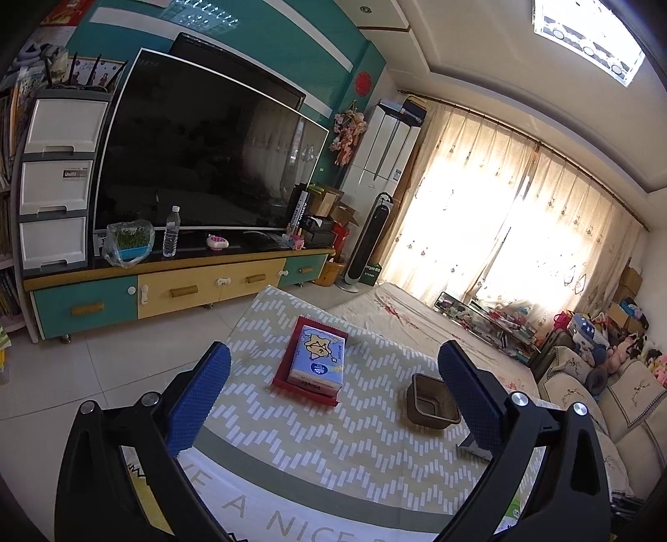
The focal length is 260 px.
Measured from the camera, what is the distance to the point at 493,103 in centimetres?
175.1

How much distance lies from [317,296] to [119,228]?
1.516 m

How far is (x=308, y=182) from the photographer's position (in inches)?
75.54

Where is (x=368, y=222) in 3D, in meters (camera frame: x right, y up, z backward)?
(0.340, 0.473, -2.310)

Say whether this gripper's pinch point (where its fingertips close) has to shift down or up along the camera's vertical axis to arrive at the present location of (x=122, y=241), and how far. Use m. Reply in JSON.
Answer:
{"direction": "up", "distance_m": 0.174}

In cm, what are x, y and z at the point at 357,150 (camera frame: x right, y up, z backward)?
(24.3, 118.2, -224.8)

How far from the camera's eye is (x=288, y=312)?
0.335 meters

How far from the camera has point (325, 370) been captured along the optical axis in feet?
0.810

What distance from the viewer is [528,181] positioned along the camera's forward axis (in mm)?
1977

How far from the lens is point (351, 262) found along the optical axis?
7.993 feet

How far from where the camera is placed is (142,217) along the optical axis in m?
1.013

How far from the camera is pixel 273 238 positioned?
5.691ft

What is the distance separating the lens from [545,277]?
6.616 feet

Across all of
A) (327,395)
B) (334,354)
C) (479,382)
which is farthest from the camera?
(334,354)

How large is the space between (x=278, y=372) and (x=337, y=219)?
6.790 ft

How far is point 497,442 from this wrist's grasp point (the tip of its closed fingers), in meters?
0.094

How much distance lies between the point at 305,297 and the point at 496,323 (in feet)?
5.988

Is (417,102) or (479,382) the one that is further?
(417,102)

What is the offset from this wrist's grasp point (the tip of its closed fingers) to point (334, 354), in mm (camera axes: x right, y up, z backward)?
(3, -53, -142)

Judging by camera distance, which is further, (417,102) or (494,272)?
(494,272)

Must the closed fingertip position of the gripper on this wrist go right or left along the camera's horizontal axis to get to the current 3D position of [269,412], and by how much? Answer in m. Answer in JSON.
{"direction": "left", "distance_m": 0.056}

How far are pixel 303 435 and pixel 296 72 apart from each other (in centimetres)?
206.6

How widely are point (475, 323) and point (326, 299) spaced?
1485 mm

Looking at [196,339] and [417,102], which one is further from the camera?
[417,102]

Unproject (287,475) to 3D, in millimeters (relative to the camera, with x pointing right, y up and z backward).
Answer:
(-34, -157, -153)

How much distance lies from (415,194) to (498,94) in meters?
1.507

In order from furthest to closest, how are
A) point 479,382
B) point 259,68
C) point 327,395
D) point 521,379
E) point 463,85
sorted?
point 463,85 > point 521,379 > point 259,68 > point 327,395 > point 479,382
